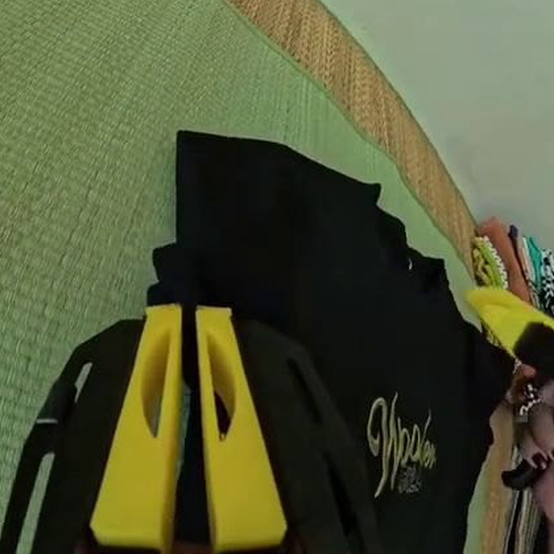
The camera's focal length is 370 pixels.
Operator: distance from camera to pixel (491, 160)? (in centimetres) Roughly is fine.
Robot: 80 centimetres
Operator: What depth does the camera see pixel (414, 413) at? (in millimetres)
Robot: 409 millimetres
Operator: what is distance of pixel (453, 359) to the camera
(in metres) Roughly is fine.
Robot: 0.52 metres
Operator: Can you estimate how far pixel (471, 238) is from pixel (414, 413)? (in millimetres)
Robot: 632 millimetres
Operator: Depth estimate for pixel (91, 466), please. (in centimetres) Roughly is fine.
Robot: 6 centimetres
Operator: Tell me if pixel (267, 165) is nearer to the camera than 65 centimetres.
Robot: yes
